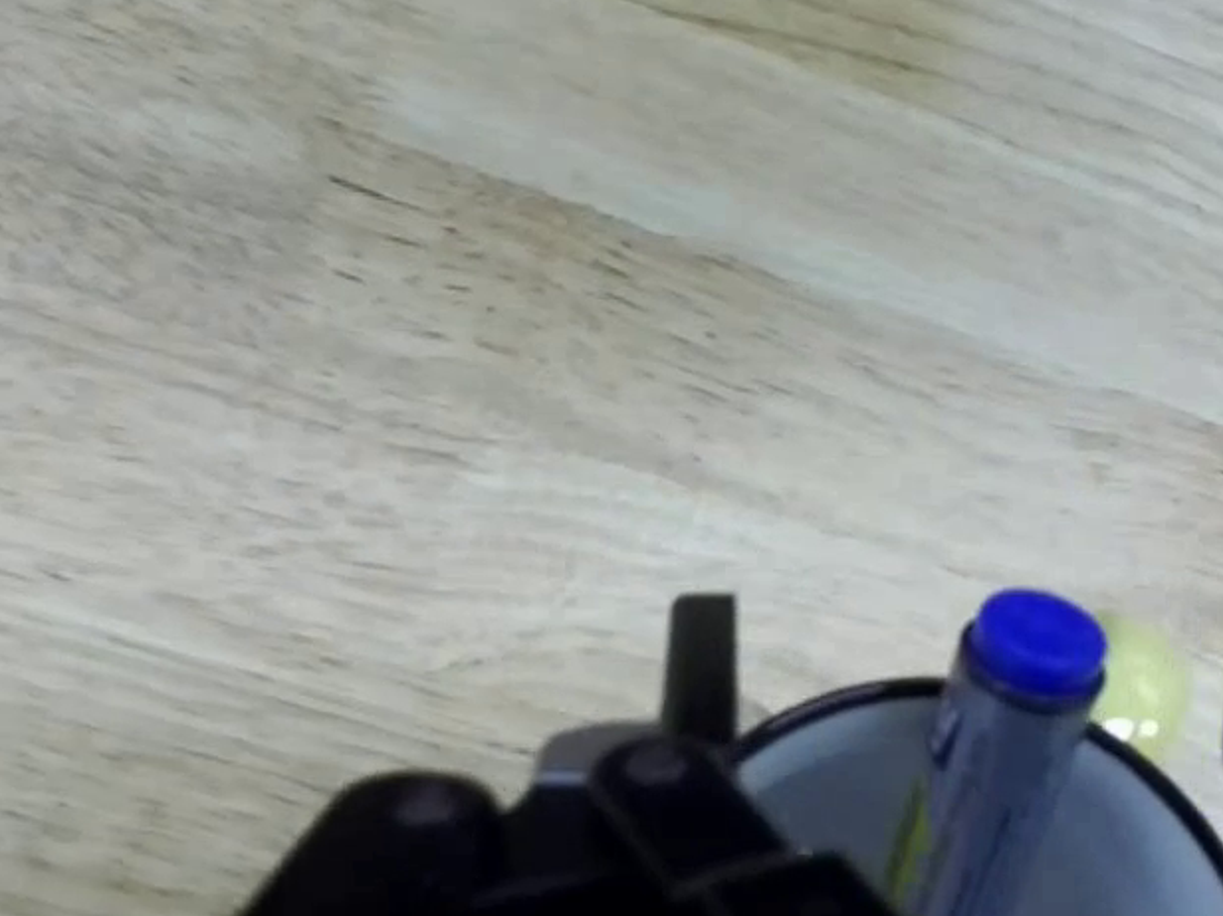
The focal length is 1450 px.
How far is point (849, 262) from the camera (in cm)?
31.1
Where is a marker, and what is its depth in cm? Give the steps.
Pixel: (994, 782)
Edge pixels: (933, 765), (1055, 805)
Size in the image = √((1055 − 933)² + (805 − 765)²) = 128 px
True size ≈ 1.6 cm
Depth = focal length × true size ÷ size in the image = 1450 × 1.6 ÷ 128 = 18.1 cm
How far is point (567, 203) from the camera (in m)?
0.301
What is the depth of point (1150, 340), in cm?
32.2
